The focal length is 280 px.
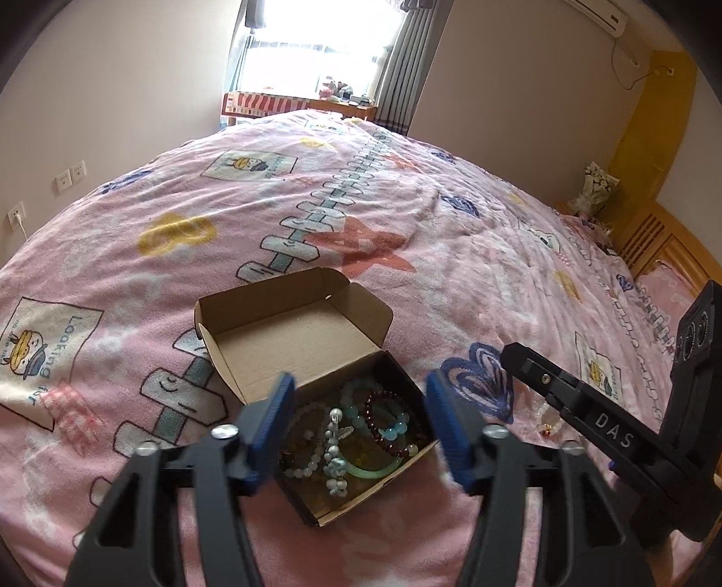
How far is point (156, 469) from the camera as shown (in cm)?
4.9

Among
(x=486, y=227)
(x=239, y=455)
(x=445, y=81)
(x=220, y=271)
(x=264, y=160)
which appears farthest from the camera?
(x=445, y=81)

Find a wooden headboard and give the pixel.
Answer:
(656, 243)

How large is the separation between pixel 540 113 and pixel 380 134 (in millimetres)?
1299

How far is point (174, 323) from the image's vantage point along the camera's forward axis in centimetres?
25.2

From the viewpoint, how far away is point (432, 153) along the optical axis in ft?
3.80

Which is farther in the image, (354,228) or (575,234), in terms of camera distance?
(575,234)

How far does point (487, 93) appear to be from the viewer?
138.2cm

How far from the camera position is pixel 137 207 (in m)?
0.36

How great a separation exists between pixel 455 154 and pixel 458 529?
204.6cm

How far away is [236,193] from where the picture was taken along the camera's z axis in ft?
1.51

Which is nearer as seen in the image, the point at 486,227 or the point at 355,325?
the point at 355,325

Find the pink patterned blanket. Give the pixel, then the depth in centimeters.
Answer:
[406, 216], 56.6 centimeters

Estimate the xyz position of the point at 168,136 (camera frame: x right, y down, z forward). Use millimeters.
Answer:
(-1182, -996, 1227)

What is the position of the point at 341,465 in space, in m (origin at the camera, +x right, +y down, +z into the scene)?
(-0.015, 0.138, 0.195)

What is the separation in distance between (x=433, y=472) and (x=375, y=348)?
0.14 metres

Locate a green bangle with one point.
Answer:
(373, 469)

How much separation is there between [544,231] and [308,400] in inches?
40.71

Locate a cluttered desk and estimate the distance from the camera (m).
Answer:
(314, 103), 1.669 m

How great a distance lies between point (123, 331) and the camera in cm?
22.1

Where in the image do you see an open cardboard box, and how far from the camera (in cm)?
[287, 334], 27.4 cm

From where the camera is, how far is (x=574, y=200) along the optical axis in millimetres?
1489
